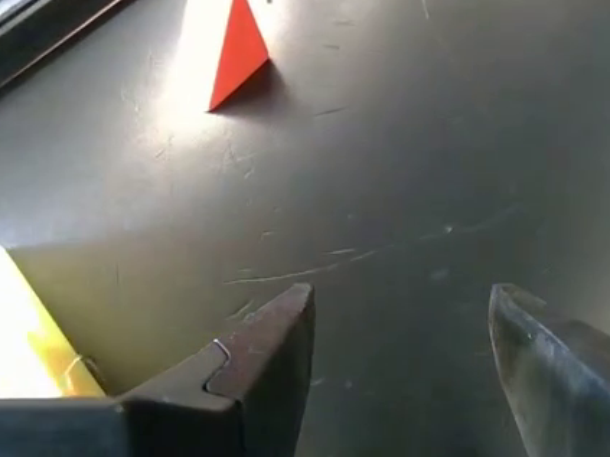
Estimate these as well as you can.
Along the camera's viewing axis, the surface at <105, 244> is 0.21 meters out.
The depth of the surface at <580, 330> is 0.08 meters.
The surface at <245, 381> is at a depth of 0.06 meters.
